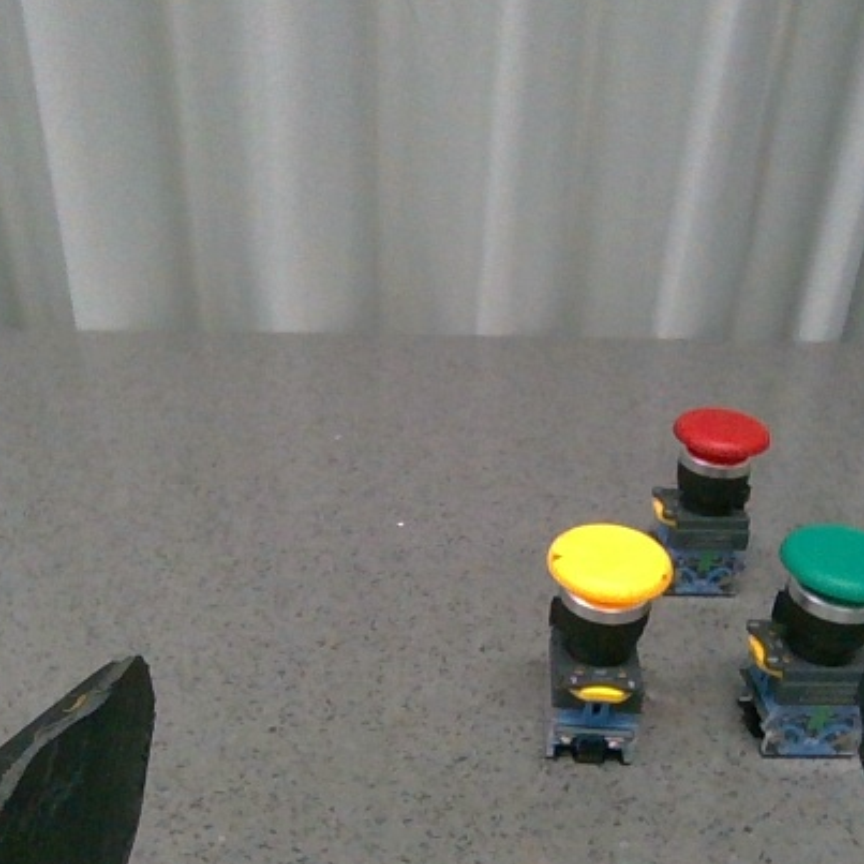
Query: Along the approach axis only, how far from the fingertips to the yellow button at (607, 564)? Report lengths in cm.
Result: The yellow button at (607, 564): 14.3 centimetres.
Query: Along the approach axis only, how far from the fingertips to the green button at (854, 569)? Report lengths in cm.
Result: The green button at (854, 569): 13.9 centimetres.
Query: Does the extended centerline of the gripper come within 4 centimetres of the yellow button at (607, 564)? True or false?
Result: false
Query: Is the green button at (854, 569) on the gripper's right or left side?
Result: It's right for the green button at (854, 569).
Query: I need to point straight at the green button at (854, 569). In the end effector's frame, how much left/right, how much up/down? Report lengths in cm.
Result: To line the gripper up with the green button at (854, 569) in its own frame, it should move 12.8 centimetres to the right and 8.1 centimetres down.
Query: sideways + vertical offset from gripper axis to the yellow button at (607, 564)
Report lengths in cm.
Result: It's 5.2 centimetres to the right and 8.2 centimetres down in the gripper's frame.
